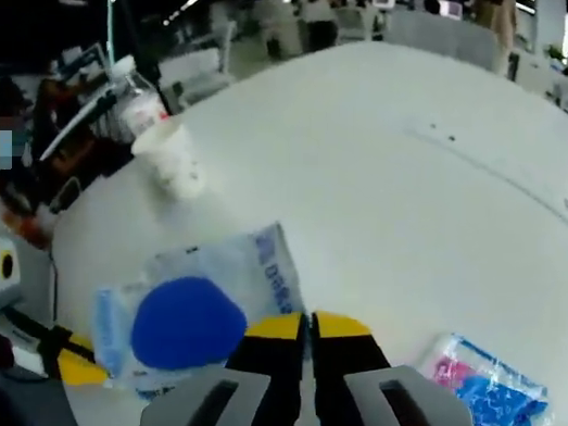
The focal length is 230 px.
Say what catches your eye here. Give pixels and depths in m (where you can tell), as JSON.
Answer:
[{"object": "clear bottle", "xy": [138, 107]}, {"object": "paper cup", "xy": [171, 155], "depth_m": 0.204}]

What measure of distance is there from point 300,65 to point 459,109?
413mm

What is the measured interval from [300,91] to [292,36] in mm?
3841

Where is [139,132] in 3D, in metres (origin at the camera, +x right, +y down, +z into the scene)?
(-0.176, -0.096, 0.226)

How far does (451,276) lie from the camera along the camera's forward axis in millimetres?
134

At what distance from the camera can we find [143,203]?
0.273 meters

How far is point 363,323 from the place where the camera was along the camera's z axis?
0.440 feet

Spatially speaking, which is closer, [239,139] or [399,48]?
[239,139]

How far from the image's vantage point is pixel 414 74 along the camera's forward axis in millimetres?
384

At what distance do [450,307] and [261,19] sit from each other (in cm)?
457.9

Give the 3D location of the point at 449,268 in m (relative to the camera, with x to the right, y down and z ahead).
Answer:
(0.124, 0.043, 0.138)

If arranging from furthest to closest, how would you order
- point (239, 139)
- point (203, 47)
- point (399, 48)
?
point (203, 47) > point (399, 48) > point (239, 139)

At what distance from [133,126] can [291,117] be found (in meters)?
0.222

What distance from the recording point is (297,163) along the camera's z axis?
0.821ft

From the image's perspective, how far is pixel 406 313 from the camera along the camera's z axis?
0.129m

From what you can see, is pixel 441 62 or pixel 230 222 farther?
pixel 441 62

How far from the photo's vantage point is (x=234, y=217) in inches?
8.63

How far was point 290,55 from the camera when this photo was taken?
11.113 ft
